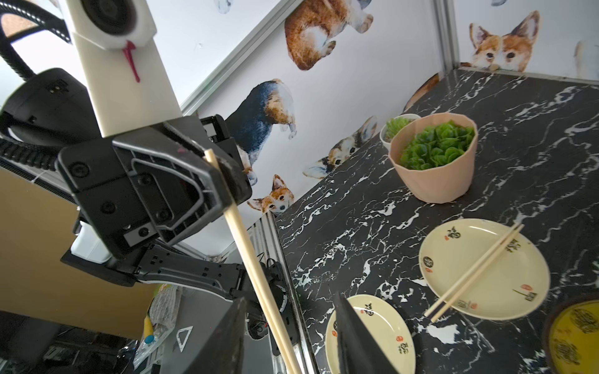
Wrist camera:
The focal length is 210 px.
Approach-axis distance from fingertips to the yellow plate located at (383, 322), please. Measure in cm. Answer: 17.0 cm or so.
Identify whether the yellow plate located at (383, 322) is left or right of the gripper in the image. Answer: Going by the photo, right.
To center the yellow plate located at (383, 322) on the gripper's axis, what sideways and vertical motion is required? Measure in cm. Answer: It's 16.1 cm right and 27.1 cm down.
